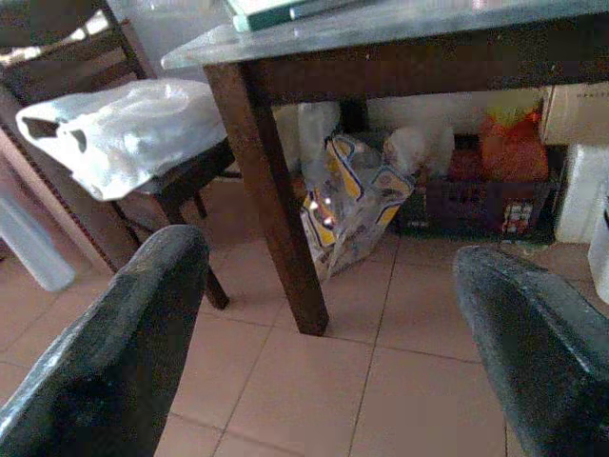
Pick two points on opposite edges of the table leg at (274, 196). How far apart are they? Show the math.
Actual size ≈ 7.0 cm
Edges: (255, 203), (292, 190)
Apparent size = √((292 - 255)² + (203 - 190)²) = 39 px
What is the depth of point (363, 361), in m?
0.891
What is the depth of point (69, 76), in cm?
102.1
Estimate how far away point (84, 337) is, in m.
0.060
